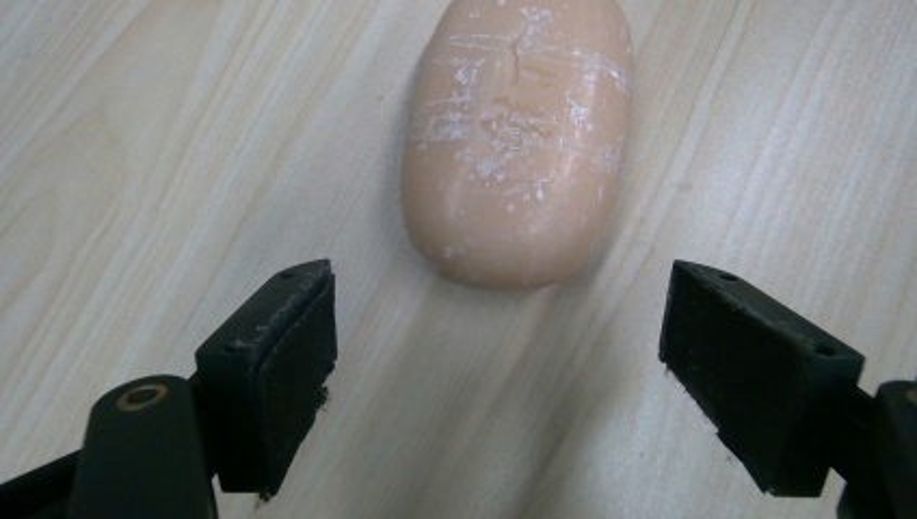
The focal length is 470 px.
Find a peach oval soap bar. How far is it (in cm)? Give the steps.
Position in the image: (520, 109)
Edges: (408, 137), (622, 146)
Size in pixels = sqrt((622 - 408)**2 + (146 - 137)**2) = 214 px
Physical size ~ 5.6 cm
Distance = focal length * physical size / size in pixels = 470 * 5.6 / 214 = 12.3 cm
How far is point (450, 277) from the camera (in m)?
0.126
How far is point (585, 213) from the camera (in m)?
0.117
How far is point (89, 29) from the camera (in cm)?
15.6
